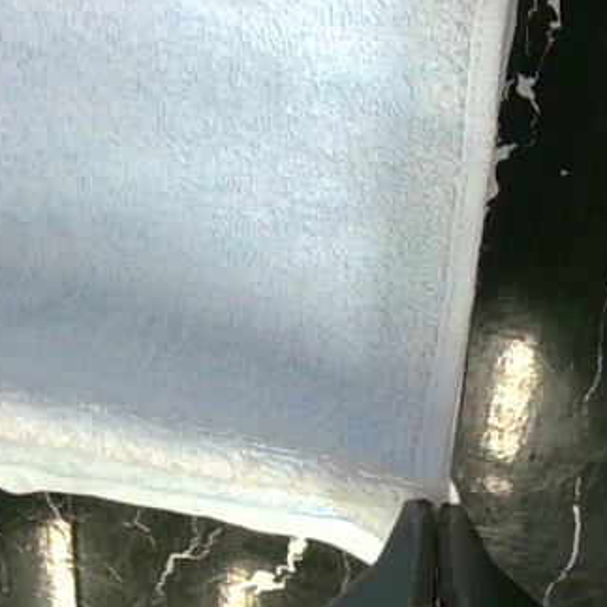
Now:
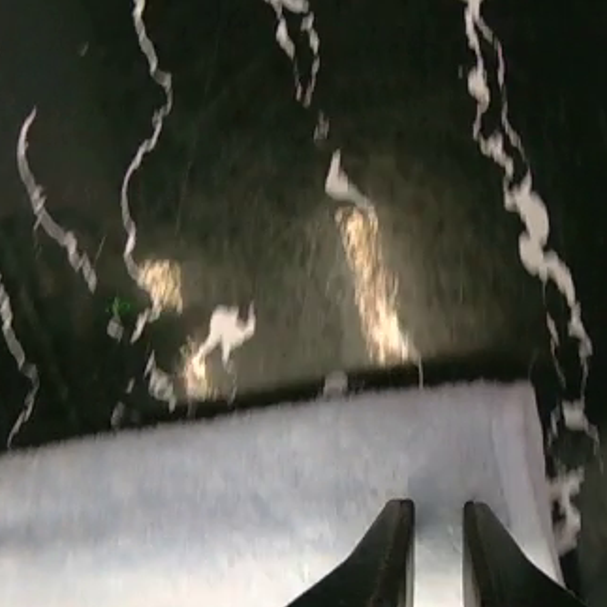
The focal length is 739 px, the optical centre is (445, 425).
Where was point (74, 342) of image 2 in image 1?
out of view
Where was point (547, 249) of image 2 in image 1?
out of view
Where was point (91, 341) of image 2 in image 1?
out of view
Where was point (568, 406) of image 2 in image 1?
[523, 77]
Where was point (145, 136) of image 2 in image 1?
out of view
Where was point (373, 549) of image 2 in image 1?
on the gripper
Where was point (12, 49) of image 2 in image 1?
out of view
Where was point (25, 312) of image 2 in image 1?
out of view
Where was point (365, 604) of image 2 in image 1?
on the gripper
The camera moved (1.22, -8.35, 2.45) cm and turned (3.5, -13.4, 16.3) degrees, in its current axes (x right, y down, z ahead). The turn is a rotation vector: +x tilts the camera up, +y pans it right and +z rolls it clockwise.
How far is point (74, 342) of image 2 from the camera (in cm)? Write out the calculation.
In image 1: out of view, so can't triangulate
Estimated depth ≈ 18.9 cm
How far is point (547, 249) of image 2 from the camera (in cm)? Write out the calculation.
In image 1: out of view, so can't triangulate
Estimated depth ≈ 15.1 cm
